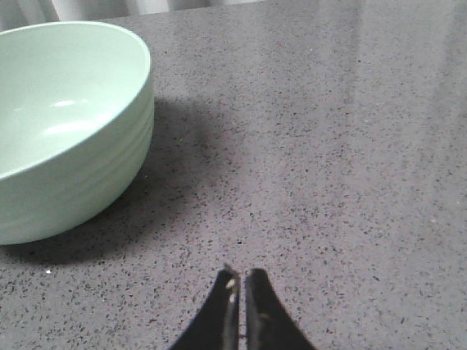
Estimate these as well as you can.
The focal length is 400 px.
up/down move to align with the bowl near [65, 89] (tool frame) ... 2.8 centimeters up
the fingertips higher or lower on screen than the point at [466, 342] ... higher
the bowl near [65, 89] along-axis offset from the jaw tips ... 26.1 centimeters
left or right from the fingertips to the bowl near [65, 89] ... left
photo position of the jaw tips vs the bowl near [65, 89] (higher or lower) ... lower
